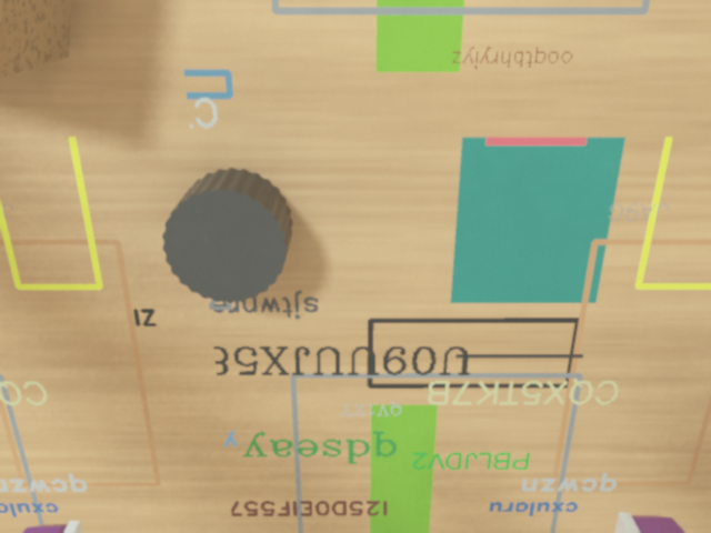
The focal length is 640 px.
Depth of the cap at 229,235 from the viewer?
A) 22.3 centimetres
B) 12.3 centimetres
A
What's the distance to point 412,109 from the camera position?
A) 23.0 centimetres
B) 5.5 centimetres
C) 14.3 centimetres
D) 8.9 centimetres
A
Is point 603,418 nearer the camera than point 9,161 is?
A) No
B) Yes
A
Can you tell me which is farther away, point 301,124 or point 169,353?
A) point 169,353
B) point 301,124
A
Is it more than 13 centimetres from the camera to point 449,166?
A) Yes
B) No
A
Work out how far point 109,62 is from the camera's viewpoint.
A) 7.4 centimetres
B) 4.2 centimetres
C) 22.3 centimetres
D) 12.8 centimetres
C
